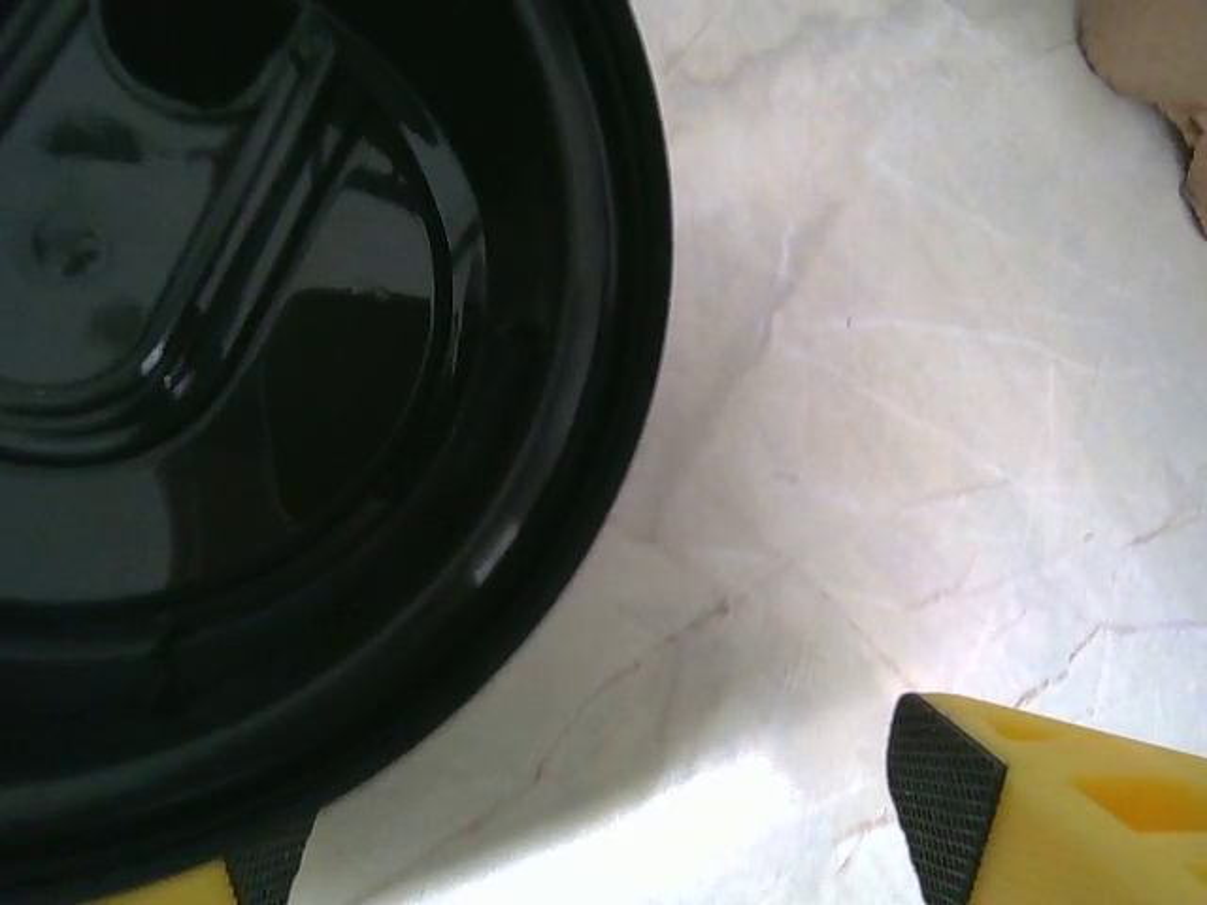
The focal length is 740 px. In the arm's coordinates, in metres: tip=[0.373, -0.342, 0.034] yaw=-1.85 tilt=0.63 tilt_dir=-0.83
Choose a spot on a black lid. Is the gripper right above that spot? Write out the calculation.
Black lid: pixel (336, 253)
Spot straight below the gripper: (565, 709)
Gap right in the image ≈ -0.032 m
Gap up in the image ≈ 0.062 m
Image right, in the arm's axes = (cos(yaw), sin(yaw)) = (cos(-1.85), sin(-1.85)) = (-0.276, -0.961)
Image up, in the arm's axes = (-sin(yaw), cos(yaw)) = (0.961, -0.276)
Move = gap right * image right + gap up * image up = -0.032 * (-0.276, -0.961) + 0.062 * (0.961, -0.276) = (0.068, 0.014) m
New position = tip + move = (0.373, -0.342) + (0.068, 0.014) = (0.441, -0.328) m
Length of the move = sqrt(0.068^2 + 0.014^2) = 0.069 m
Lined up (within 0.02 m)? 0.069 >= 0.02, so no
